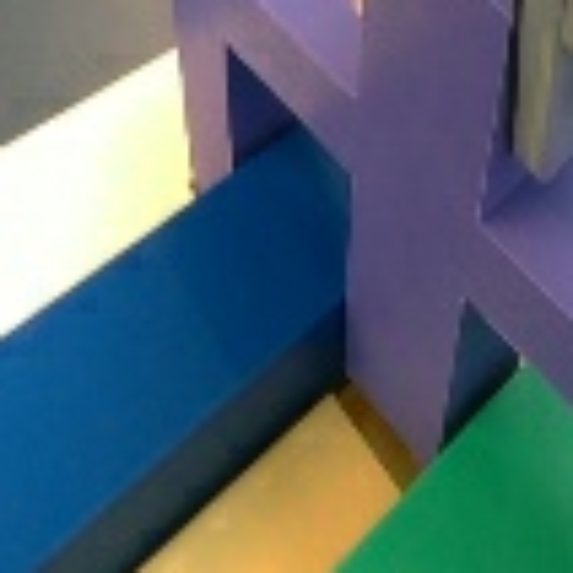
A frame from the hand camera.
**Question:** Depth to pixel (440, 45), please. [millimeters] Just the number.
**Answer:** 134

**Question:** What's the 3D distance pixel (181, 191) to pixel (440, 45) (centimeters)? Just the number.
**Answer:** 11.7

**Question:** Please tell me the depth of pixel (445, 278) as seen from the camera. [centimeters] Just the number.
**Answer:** 16.1

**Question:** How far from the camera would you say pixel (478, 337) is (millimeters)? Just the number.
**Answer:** 174

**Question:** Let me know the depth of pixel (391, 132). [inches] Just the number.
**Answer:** 6.1

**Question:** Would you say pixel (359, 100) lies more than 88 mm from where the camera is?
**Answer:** Yes

